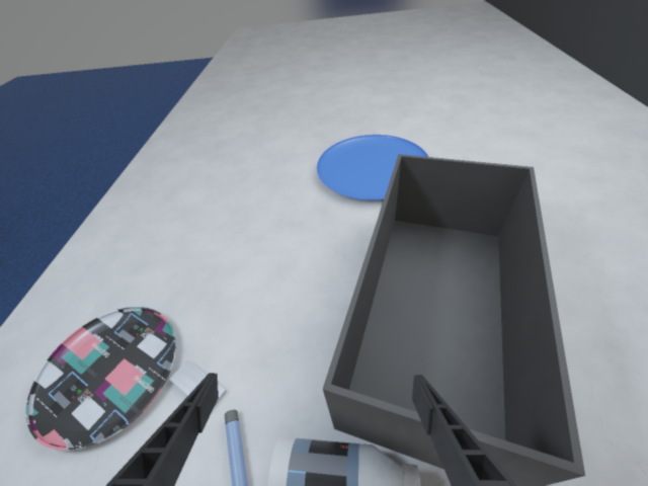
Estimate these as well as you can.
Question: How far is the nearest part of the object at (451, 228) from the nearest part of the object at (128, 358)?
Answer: 19.9 centimeters

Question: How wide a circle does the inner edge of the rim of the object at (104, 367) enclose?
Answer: 16.3 centimeters

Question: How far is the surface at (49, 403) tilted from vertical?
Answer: 80°

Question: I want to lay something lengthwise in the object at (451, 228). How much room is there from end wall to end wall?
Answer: 31.1 centimeters

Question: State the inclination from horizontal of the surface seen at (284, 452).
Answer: 27°

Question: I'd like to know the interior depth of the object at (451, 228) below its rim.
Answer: 12.0 centimeters

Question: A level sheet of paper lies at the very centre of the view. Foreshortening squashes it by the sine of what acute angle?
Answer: 47°

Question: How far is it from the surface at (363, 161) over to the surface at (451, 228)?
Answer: 23.9 centimeters

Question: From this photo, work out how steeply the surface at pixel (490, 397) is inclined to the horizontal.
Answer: 0°

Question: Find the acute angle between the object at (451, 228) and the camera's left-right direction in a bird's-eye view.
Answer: 71°

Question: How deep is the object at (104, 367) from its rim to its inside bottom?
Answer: 1.0 centimeters

